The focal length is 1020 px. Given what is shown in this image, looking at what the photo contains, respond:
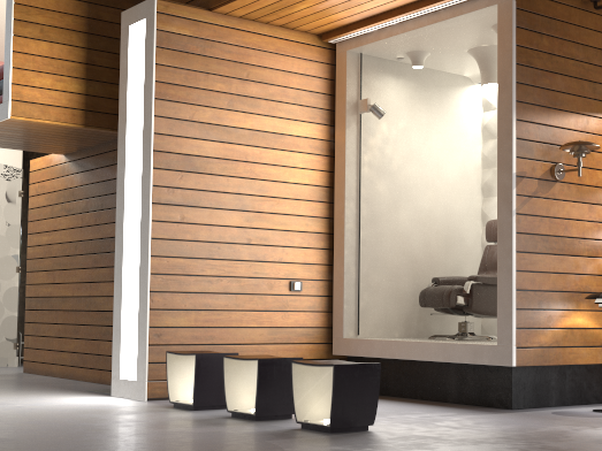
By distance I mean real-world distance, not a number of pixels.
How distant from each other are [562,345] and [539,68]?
6.62 feet

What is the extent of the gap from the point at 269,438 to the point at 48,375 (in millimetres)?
5375

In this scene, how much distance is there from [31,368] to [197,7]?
4.53 m

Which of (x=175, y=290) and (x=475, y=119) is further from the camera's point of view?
(x=475, y=119)

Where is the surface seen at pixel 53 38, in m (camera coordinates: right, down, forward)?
(-2.07, -1.57, 8.61)

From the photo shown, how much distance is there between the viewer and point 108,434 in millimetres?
5565

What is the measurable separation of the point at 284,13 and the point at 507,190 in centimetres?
237

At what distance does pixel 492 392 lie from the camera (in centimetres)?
742

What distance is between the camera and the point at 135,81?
8.05 metres

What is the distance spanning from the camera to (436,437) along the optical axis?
5.58 m

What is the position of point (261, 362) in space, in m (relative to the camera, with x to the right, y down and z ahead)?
(-0.24, 0.85, 6.30)

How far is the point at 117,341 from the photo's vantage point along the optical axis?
8.02m

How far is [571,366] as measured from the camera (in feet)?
25.2

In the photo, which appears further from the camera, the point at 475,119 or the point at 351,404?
the point at 475,119

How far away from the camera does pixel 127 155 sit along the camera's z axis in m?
8.09

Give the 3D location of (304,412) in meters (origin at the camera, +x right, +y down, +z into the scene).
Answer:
(0.02, 1.10, 6.00)

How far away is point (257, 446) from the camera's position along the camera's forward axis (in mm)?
5117

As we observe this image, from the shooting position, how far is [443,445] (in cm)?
524

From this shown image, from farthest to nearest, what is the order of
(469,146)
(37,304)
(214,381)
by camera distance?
1. (37,304)
2. (469,146)
3. (214,381)

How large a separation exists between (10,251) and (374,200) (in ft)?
16.4

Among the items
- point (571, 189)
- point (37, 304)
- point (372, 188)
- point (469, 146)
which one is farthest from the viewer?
point (37, 304)

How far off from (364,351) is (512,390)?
1.45 metres
